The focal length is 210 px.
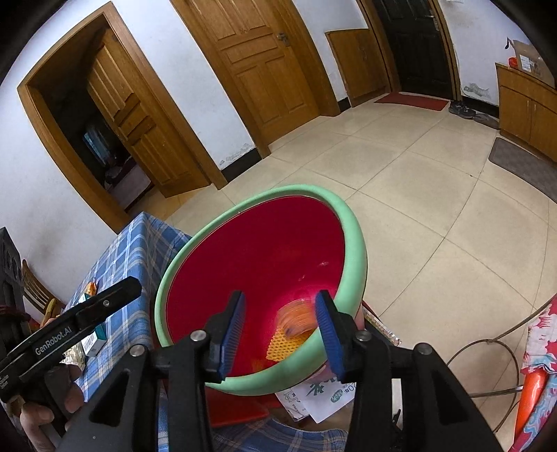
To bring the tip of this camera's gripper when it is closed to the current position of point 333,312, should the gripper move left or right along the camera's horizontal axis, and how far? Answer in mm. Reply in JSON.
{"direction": "right", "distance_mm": 25}

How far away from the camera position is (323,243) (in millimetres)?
294

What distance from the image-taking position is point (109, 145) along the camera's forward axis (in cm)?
256.4

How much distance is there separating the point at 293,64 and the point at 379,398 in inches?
90.14

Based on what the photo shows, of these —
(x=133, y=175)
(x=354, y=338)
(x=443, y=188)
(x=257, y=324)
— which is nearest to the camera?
(x=354, y=338)

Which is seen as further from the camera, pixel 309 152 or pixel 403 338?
pixel 309 152

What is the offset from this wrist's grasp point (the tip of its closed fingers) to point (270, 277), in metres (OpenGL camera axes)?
(-0.016, -0.029, -0.253)

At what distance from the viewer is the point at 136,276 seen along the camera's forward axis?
0.260 m

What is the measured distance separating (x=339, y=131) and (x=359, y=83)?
879 millimetres

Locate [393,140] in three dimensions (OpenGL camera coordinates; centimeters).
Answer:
(77.2, 68.5, -117.7)

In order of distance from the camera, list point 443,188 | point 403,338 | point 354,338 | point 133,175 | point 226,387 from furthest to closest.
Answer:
1. point 133,175
2. point 443,188
3. point 403,338
4. point 226,387
5. point 354,338

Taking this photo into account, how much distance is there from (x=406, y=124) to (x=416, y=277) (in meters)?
1.312

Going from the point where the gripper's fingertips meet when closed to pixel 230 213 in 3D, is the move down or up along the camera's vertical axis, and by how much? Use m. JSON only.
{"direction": "up", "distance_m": 0.077}

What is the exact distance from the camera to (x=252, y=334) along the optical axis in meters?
0.369

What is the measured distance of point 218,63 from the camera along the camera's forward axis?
1.105m

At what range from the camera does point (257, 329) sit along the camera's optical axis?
383 millimetres

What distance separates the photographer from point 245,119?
1.457 meters

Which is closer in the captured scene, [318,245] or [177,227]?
[318,245]

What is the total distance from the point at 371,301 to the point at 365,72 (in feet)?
7.748

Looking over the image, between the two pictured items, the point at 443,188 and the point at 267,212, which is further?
the point at 443,188

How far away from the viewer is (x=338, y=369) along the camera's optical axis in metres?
0.070

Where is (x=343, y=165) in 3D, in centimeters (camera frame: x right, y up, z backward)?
(38.8, 46.1, -120.0)

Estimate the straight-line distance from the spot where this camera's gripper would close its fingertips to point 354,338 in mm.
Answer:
61

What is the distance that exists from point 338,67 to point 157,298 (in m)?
2.316

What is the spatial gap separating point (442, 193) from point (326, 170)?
2.291 ft

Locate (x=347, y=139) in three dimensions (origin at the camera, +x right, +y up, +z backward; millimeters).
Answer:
(505, 760, -1400)

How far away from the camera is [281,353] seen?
1.129 ft
